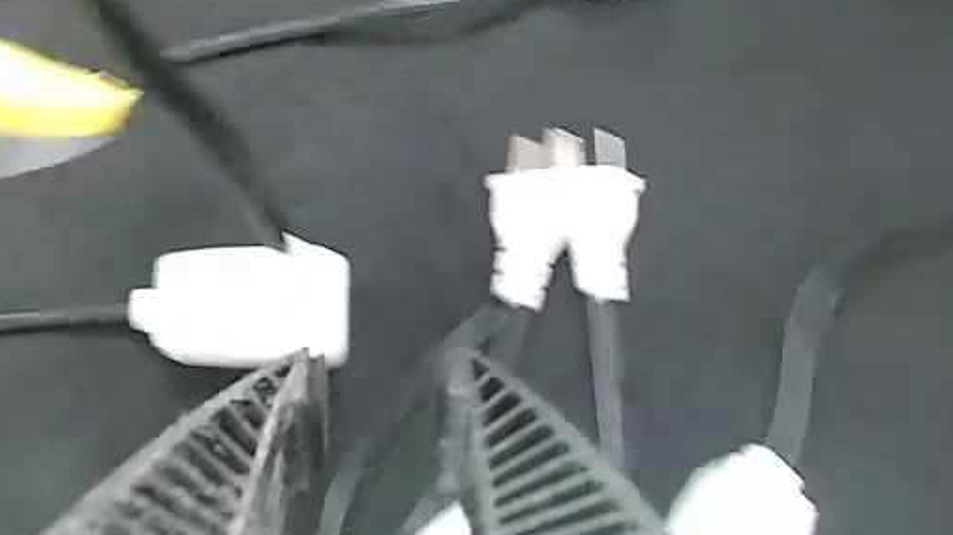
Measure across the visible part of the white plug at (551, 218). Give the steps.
Physical size ≈ 4.4 cm
Opposite edges: (492, 222), (636, 214)
Apparent size = √((636 - 492)² + (222 - 214)²) = 144 px
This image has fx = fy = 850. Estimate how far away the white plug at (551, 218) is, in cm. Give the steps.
Distance from the camera = focal length × physical size / apparent size = 850 × 4.4 / 144 = 26.0 cm
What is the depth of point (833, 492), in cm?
23.6
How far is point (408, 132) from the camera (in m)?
0.26
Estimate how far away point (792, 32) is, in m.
0.28
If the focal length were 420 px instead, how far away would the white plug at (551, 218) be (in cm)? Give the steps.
Distance from the camera = focal length × physical size / apparent size = 420 × 4.4 / 144 = 12.8 cm
